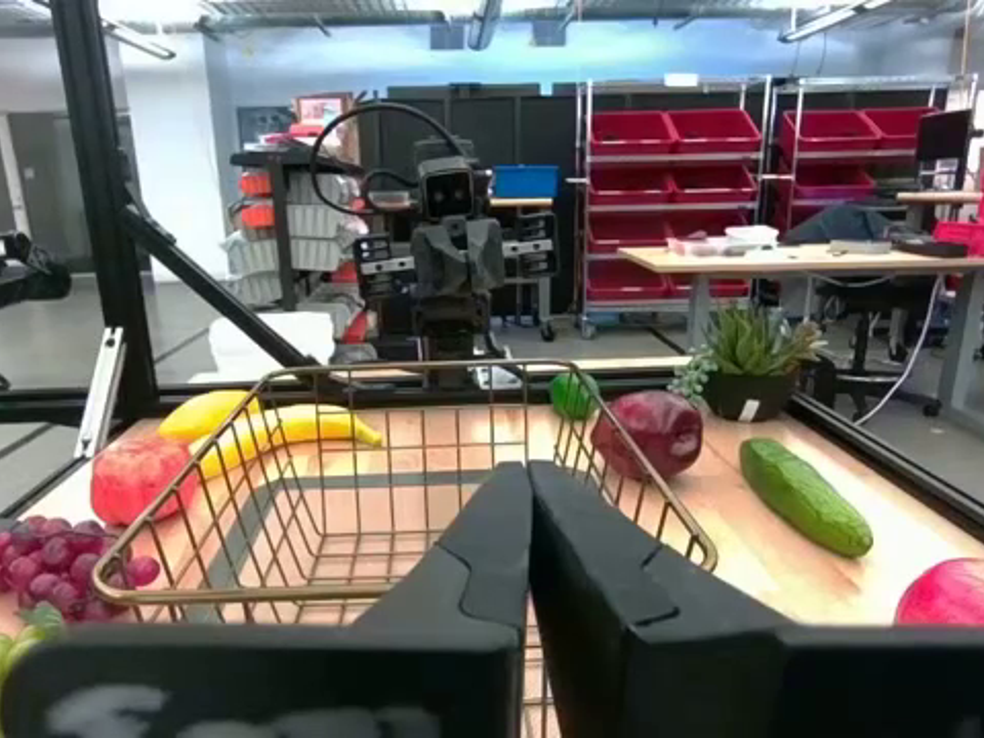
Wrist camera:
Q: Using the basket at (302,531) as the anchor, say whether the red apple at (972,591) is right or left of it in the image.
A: Right.
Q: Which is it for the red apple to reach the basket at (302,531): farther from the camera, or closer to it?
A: Farther.
